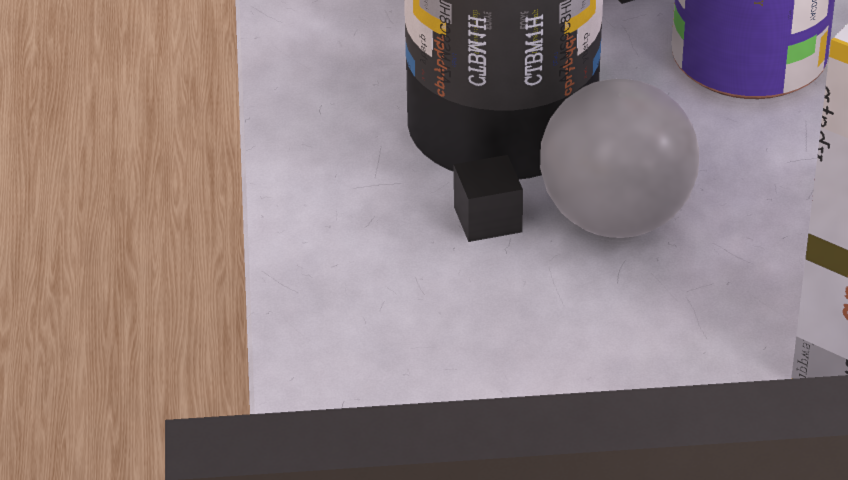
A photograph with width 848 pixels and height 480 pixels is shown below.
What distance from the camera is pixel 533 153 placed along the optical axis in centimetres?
109.6

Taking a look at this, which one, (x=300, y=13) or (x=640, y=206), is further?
(x=300, y=13)

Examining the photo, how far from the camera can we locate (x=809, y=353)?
3.245 feet

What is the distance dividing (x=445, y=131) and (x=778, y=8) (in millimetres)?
161

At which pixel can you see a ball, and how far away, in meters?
[619, 158], 1.027 meters

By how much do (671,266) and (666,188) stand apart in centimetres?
4.1

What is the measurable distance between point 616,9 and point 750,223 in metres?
0.17

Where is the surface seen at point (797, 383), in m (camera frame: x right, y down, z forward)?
(0.090, 0.035, 0.595)

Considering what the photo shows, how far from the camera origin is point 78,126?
2.59m

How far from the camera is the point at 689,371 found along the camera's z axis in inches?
39.76

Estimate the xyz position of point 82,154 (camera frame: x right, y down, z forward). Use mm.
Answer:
(-355, -89, 2557)

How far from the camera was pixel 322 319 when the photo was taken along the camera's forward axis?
3.401ft

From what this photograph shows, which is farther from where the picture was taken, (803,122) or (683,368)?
(803,122)

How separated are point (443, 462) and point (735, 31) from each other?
57.7 centimetres

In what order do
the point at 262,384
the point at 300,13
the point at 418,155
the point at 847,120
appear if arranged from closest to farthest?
the point at 847,120
the point at 262,384
the point at 418,155
the point at 300,13

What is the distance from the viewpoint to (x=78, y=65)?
267.3 cm

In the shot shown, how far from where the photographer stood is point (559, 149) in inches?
40.94

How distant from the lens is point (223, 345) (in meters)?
2.34
